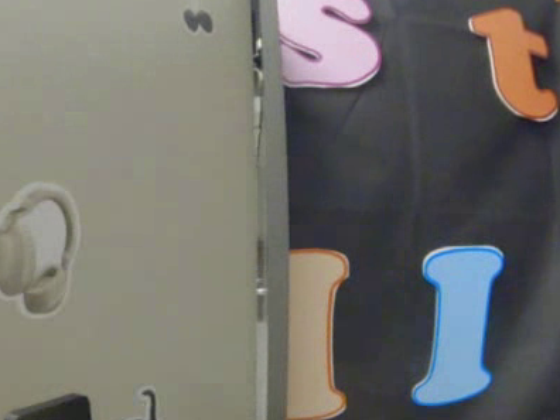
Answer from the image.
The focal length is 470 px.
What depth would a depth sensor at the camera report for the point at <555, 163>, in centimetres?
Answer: about 79.2 centimeters
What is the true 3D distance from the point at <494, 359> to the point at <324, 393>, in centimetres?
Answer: about 34.1 centimeters
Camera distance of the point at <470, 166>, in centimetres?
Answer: about 77.3 centimeters
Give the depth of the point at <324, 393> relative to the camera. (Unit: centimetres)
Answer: about 72.3 centimeters
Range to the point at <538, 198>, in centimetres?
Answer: about 78.3 centimeters
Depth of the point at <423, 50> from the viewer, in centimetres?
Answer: about 78.6 centimeters
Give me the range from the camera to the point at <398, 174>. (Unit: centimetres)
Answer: about 75.8 centimeters
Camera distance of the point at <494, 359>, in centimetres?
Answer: about 75.7 centimeters
